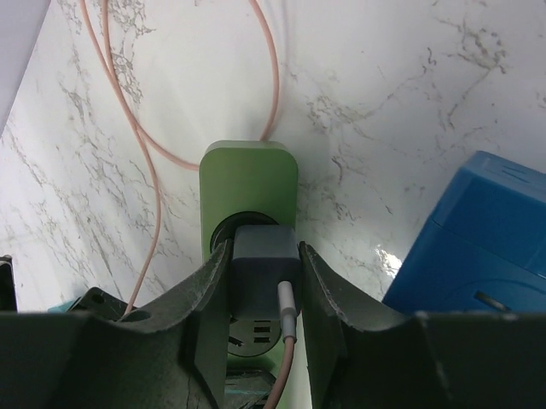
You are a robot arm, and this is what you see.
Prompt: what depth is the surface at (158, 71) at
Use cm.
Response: 22.7

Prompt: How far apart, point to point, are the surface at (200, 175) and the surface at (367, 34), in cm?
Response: 9.6

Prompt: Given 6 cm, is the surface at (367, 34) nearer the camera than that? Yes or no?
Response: no

